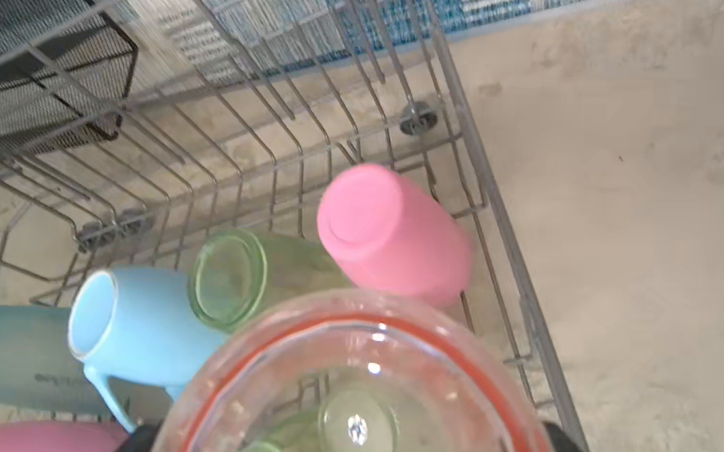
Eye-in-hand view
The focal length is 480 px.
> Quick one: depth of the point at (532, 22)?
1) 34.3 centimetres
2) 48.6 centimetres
2
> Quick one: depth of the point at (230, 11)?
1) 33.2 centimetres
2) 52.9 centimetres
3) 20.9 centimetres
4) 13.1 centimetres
2
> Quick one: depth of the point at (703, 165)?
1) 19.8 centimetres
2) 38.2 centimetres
2
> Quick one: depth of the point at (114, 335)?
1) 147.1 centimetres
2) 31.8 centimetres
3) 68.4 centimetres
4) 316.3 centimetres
2
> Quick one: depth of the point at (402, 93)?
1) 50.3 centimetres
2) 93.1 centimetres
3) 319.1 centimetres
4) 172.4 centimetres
1
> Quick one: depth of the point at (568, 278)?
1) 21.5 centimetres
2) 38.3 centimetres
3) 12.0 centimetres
2
